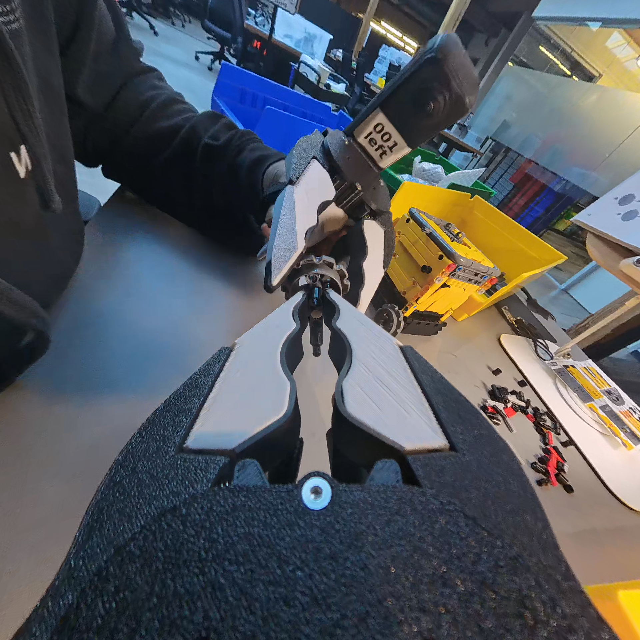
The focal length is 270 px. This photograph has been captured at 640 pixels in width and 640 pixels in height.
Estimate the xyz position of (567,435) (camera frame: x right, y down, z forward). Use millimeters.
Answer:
(287, 134, 312)

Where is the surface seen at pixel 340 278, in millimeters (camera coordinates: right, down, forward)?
(12, -24, 153)

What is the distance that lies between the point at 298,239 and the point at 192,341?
126mm

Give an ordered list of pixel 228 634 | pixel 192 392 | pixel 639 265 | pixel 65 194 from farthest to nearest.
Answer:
pixel 639 265 → pixel 65 194 → pixel 192 392 → pixel 228 634

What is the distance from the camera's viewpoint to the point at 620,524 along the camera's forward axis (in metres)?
0.25

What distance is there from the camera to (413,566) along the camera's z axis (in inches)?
1.69

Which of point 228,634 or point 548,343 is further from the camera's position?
point 548,343

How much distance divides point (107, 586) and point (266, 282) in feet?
0.36

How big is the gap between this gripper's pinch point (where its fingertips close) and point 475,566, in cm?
12.5

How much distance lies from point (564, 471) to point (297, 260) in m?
0.34

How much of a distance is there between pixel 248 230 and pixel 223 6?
187.68 inches

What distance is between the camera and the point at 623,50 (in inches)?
131.22

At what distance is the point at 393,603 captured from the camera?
39mm

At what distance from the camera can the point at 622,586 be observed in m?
0.15

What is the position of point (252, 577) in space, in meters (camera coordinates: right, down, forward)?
(-0.010, 0.040, 0.041)

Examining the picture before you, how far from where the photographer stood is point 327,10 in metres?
4.47

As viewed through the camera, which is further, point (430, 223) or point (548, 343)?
point (548, 343)

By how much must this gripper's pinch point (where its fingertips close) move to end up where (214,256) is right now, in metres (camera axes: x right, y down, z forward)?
(-0.112, -0.053, 0.132)

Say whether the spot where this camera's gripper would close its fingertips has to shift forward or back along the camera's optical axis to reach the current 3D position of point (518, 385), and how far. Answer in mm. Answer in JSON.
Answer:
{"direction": "forward", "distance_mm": 189}

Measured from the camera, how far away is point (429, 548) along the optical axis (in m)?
0.04

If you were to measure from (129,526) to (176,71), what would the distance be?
182.38 inches

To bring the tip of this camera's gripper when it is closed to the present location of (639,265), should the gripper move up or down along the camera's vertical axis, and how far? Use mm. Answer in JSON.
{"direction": "up", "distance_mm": 42}

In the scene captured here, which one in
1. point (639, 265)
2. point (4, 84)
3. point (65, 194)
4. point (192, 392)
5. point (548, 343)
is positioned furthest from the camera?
point (548, 343)

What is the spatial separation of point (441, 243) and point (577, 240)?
237.70 inches

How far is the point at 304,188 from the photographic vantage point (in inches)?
6.31

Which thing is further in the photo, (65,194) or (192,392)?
(65,194)

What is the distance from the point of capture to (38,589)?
0.11 metres
